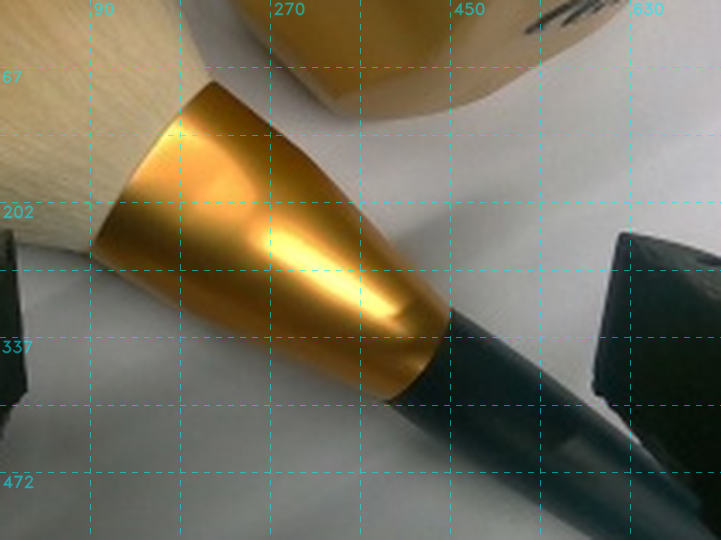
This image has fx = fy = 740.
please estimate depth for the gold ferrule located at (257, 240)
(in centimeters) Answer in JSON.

{"result_cm": 10}

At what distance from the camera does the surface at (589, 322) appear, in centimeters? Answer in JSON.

{"result_cm": 13}

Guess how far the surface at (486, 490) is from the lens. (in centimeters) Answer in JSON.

{"result_cm": 12}

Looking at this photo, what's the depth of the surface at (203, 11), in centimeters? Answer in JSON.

{"result_cm": 12}

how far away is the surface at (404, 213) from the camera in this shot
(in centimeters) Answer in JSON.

{"result_cm": 13}

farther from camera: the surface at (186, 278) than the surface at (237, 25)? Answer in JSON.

{"result": false}

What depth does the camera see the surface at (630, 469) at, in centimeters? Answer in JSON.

{"result_cm": 11}

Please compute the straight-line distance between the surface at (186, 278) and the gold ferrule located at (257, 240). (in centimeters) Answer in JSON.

{"result_cm": 1}

